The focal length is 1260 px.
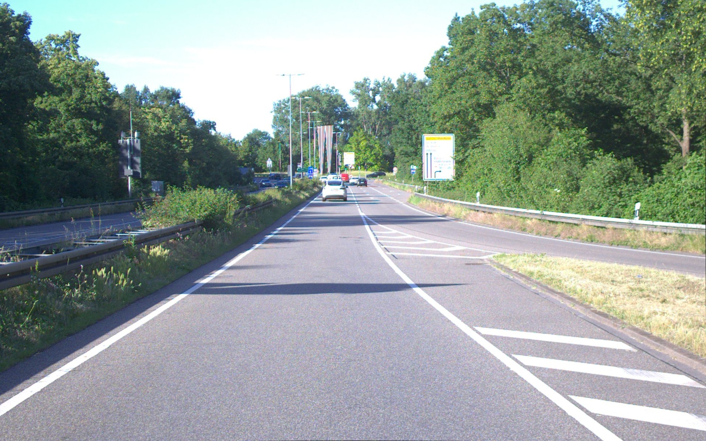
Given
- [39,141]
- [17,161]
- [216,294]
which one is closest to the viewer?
[216,294]

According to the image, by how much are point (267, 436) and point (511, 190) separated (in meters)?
57.3

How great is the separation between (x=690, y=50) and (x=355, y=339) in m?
63.3

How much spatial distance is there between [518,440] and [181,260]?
16.5 meters

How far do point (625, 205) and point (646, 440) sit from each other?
41708mm

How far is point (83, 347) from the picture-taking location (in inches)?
495

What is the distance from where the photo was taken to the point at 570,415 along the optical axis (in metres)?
8.86

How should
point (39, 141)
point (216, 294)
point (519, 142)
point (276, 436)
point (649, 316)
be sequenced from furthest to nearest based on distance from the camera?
point (39, 141), point (519, 142), point (216, 294), point (649, 316), point (276, 436)

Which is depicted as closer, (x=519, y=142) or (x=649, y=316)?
(x=649, y=316)

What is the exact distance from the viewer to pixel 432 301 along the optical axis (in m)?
18.0

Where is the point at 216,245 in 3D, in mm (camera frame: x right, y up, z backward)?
(-3161, -688, -29642)

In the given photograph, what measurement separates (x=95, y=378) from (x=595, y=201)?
139 ft

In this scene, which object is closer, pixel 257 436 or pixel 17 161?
pixel 257 436

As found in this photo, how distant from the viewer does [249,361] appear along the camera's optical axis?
11.6 metres

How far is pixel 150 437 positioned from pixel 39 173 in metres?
71.6

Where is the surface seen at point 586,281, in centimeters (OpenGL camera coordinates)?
(388, -107, -2072)

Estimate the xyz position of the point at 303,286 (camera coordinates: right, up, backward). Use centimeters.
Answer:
(-77, -114, -2062)

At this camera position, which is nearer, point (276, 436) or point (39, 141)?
point (276, 436)

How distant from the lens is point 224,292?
1907 cm

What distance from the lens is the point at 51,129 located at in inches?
2929

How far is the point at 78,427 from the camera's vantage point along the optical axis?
8330 millimetres

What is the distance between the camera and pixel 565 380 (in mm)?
10552

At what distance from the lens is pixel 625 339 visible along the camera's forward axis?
44.4ft
